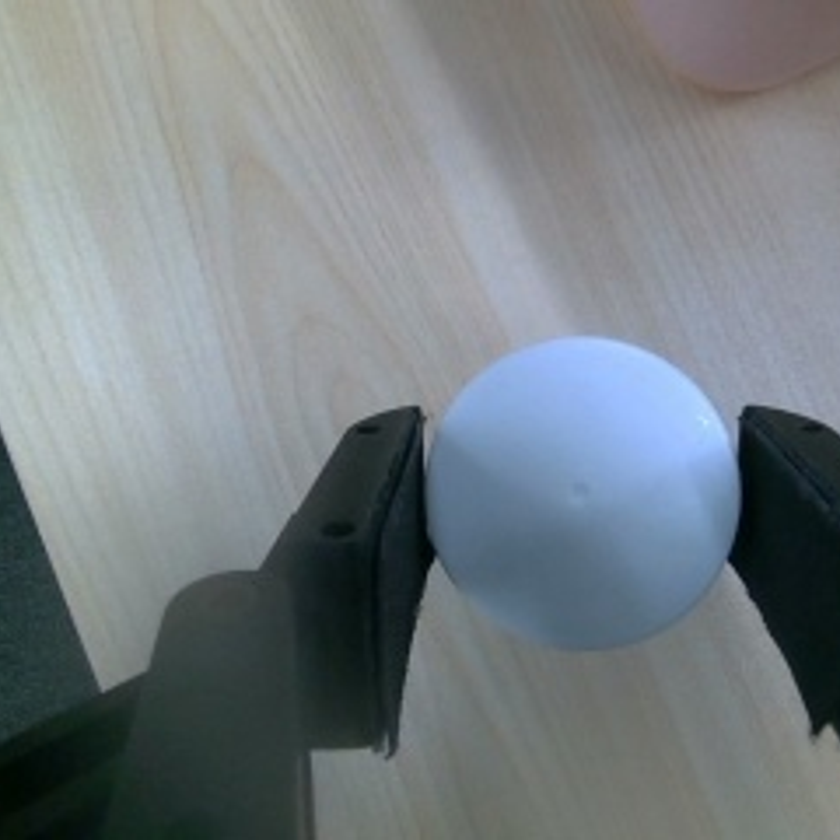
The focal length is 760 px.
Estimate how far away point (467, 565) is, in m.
0.09
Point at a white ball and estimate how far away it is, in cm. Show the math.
Pixel: (582, 481)
Edges: (428, 495), (736, 495)
Apparent span = 736 - 428 = 308 px
Real span ≈ 3.7 cm
Distance from the camera = focal length * real span / apparent span = 760 * 3.7 / 308 = 9.1 cm
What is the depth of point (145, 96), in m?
0.16
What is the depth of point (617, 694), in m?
0.15
